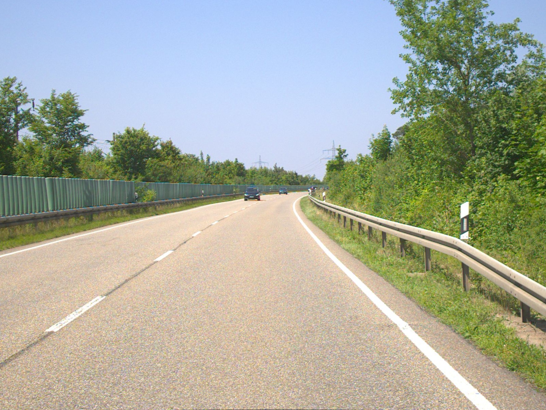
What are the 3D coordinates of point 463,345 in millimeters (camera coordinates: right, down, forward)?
(1873, 1375, 11523)

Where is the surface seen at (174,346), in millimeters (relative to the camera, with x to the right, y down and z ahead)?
(-951, 1366, 11341)

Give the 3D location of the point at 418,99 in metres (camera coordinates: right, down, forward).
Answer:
(4.54, -3.25, 36.46)

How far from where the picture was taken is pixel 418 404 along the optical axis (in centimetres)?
850

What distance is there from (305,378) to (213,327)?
3.48 metres

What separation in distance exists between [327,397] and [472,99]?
2725 cm

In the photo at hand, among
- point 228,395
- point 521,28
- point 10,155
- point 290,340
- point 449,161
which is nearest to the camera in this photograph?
point 228,395

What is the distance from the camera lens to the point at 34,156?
171 ft

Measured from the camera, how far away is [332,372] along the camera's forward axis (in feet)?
32.5

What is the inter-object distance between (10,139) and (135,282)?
3111 centimetres

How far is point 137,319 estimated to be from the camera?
1354 centimetres

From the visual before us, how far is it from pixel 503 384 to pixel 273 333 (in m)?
3.53

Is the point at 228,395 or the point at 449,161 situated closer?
the point at 228,395

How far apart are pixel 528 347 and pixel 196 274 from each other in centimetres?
1060

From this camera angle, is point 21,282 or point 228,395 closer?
point 228,395

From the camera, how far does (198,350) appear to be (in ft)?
36.2

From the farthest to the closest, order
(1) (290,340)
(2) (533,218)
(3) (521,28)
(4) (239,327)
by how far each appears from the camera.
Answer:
(3) (521,28), (2) (533,218), (4) (239,327), (1) (290,340)

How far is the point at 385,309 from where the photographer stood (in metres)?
14.8

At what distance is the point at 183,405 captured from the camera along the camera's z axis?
8.26 meters

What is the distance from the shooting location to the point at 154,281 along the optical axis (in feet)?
62.2

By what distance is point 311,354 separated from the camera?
35.7 ft

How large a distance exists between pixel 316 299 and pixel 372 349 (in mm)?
4959
